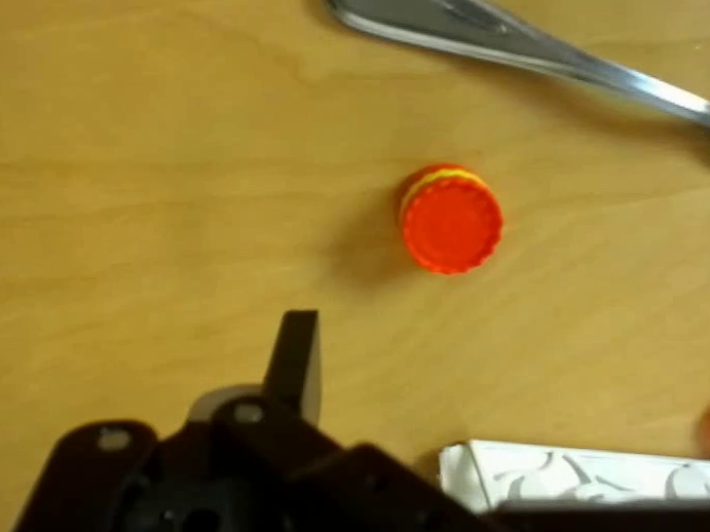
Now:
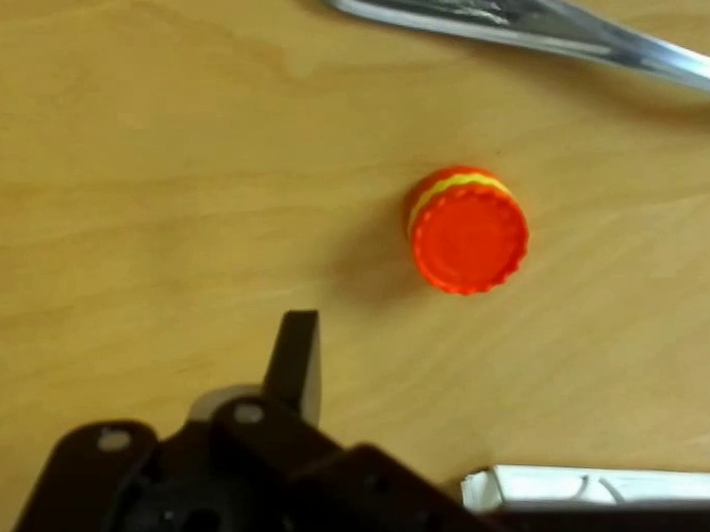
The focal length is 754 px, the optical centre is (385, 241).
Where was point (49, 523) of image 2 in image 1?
on the gripper
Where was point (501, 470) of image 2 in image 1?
[476, 445]
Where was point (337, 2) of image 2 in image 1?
[346, 19]
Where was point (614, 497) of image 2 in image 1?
[579, 475]
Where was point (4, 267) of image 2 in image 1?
[47, 235]
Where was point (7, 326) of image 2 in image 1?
[45, 288]
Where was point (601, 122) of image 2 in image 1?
[566, 131]
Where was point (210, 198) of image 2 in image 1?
[229, 182]
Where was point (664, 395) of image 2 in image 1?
[619, 380]
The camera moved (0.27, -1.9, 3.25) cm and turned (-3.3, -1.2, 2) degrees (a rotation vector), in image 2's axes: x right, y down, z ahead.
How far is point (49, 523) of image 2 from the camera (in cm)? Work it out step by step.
In image 1: it moves with the camera, so can't triangulate
Depth ≈ 9.1 cm
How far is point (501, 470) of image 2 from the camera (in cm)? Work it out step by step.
In image 1: (476, 445)
Lens distortion: small
Without the rotation = (476, 445) rotated by (3.3, 1.2, -2) degrees = (497, 396)
Shift in y = 396 - 470 = -74 px
Pixels from centre = 396 - 241 = 155 px
Depth = (focal length · move down - pixels from centre · move ahead) / shift = (754 · (-1.9) - 155 · 3.25) / (-74) = (-1432.6 - 503.75) / (-74) = -1936.35 / (-74) = 26.2 cm
